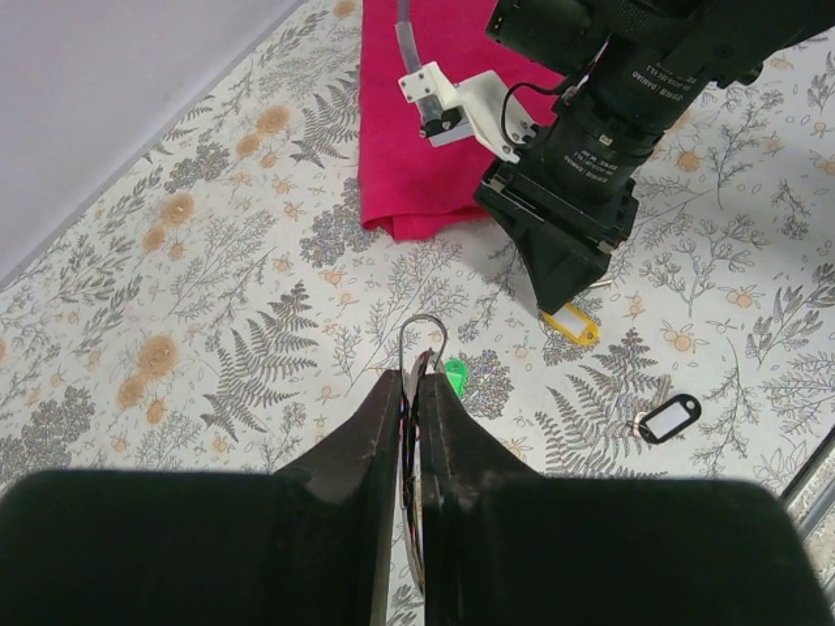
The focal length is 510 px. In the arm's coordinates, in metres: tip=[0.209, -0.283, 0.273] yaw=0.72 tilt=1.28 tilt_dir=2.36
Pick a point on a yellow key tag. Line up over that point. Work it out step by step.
Yellow key tag: at (569, 320)
Going straight down, the gripper lands at: (483, 475)
Gap right in the picture ~ 0.074 m
Gap up in the picture ~ 0.118 m
Picture right, in the arm's axes = (cos(yaw), sin(yaw)) = (cos(0.72), sin(0.72)) = (0.752, 0.659)
Picture up, in the arm's axes = (-sin(yaw), cos(yaw)) = (-0.659, 0.752)
Move = gap right * picture right + gap up * picture up = 0.074 * (0.752, 0.659) + 0.118 * (-0.659, 0.752) = (-0.022, 0.138) m
New position = tip + move = (0.209, -0.283) + (-0.022, 0.138) = (0.187, -0.145) m
Length of the move = sqrt((-0.022)**2 + 0.138**2) = 0.140 m
Lined up to begin with (within 0.02 m)? 0.140 >= 0.02, so no
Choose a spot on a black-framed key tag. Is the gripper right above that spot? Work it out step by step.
Black-framed key tag: at (680, 411)
Going straight down, the gripper lands at: (483, 475)
Gap right in the picture ~ 0.145 m
Gap up in the picture ~ 0.041 m
Picture right, in the arm's axes = (cos(yaw), sin(yaw)) = (cos(0.72), sin(0.72)) = (0.752, 0.659)
Picture up, in the arm's axes = (-sin(yaw), cos(yaw)) = (-0.659, 0.752)
Move = gap right * picture right + gap up * picture up = 0.145 * (0.752, 0.659) + 0.041 * (-0.659, 0.752) = (0.082, 0.126) m
New position = tip + move = (0.209, -0.283) + (0.082, 0.126) = (0.291, -0.157) m
Length of the move = sqrt(0.082**2 + 0.126**2) = 0.150 m
Lined up (within 0.02 m)? 0.150 >= 0.02, so no
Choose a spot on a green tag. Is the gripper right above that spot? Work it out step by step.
Green tag: at (457, 368)
Going straight down, the gripper lands at: (483, 475)
Gap right in the picture ~ -0.018 m
Gap up in the picture ~ 0.085 m
Picture right, in the arm's axes = (cos(yaw), sin(yaw)) = (cos(0.72), sin(0.72)) = (0.752, 0.659)
Picture up, in the arm's axes = (-sin(yaw), cos(yaw)) = (-0.659, 0.752)
Move = gap right * picture right + gap up * picture up = -0.018 * (0.752, 0.659) + 0.085 * (-0.659, 0.752) = (-0.070, 0.052) m
New position = tip + move = (0.209, -0.283) + (-0.070, 0.052) = (0.139, -0.231) m
Length of the move = sqrt((-0.070)**2 + 0.052**2) = 0.087 m
Lined up (within 0.02 m)? 0.087 >= 0.02, so no
